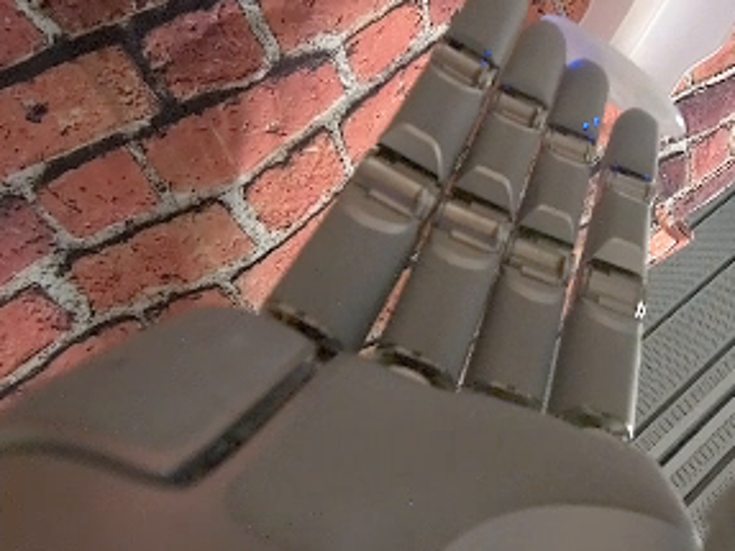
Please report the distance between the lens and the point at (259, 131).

Maybe 0.549 metres.

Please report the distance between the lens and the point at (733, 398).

Maybe 1.262 metres.

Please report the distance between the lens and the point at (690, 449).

Maybe 1.239 metres.

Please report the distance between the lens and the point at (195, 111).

Maybe 0.543 metres.

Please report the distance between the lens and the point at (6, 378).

Maybe 0.665 metres.

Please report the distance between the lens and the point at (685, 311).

Maybe 1.481 metres.

